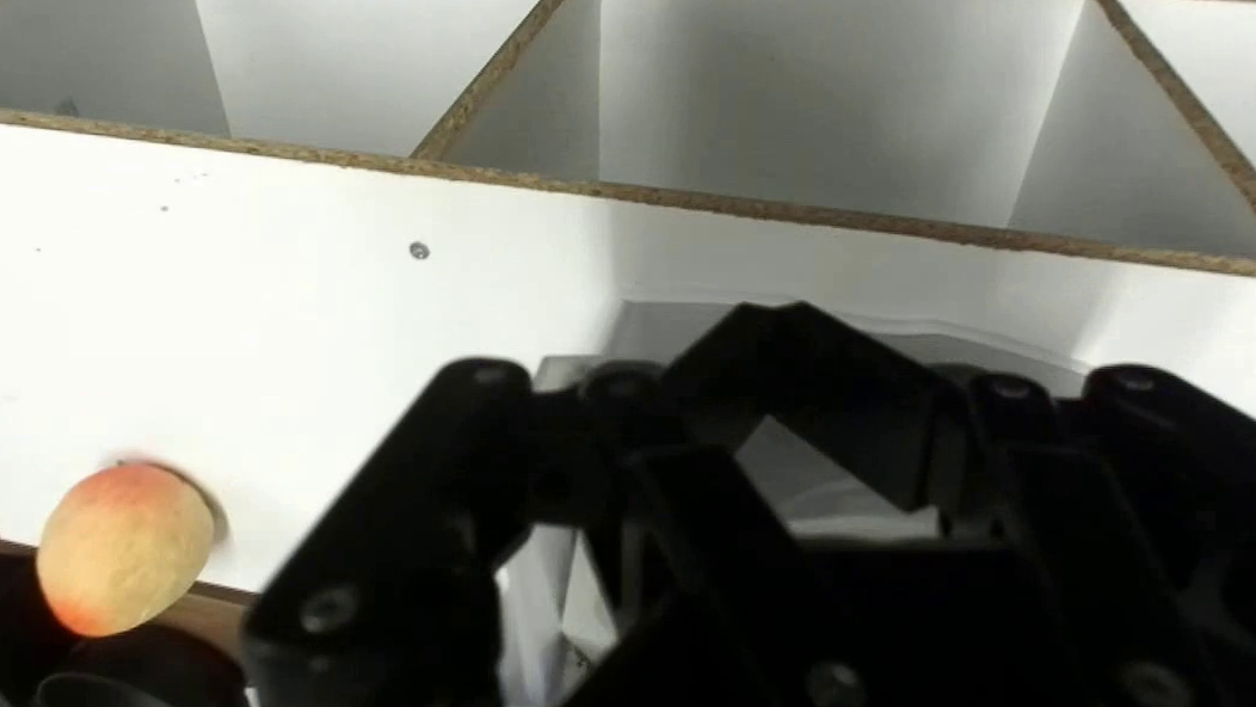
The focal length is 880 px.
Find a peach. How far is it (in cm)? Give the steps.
Location: (129, 528)
Edge pixels: (80, 483), (164, 609)
Apparent size = sqrt((164 - 80)**2 + (609 - 483)**2) = 151 px
Real size ~ 7.3 cm
Depth = focal length * real size / apparent size = 880 * 7.3 / 151 = 42.5 cm
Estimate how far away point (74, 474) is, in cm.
47.4
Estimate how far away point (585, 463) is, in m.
0.11
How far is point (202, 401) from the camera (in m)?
0.41
